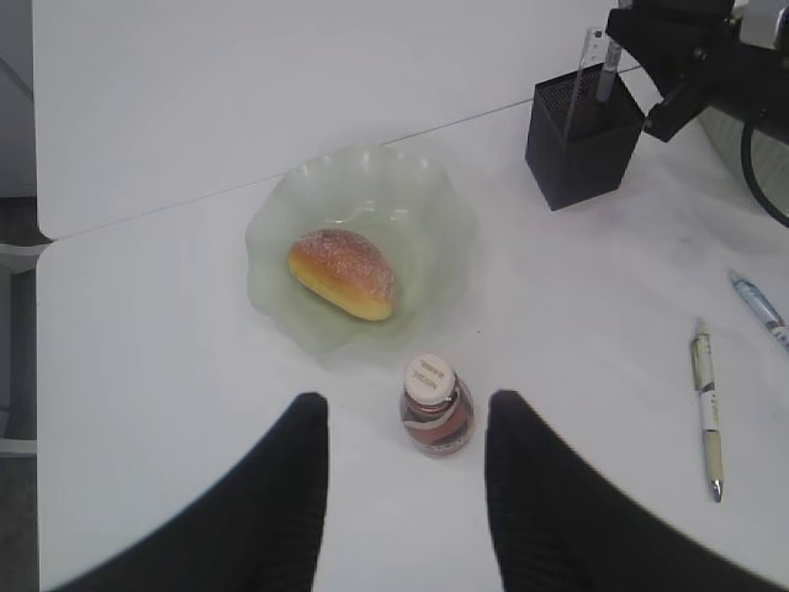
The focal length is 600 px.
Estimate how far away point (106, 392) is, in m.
0.589
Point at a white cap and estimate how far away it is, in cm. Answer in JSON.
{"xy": [428, 375], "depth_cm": 38.5}
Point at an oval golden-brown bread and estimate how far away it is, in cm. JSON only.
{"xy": [335, 262], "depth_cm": 54.2}
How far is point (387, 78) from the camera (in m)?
0.712
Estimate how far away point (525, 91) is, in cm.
67.8
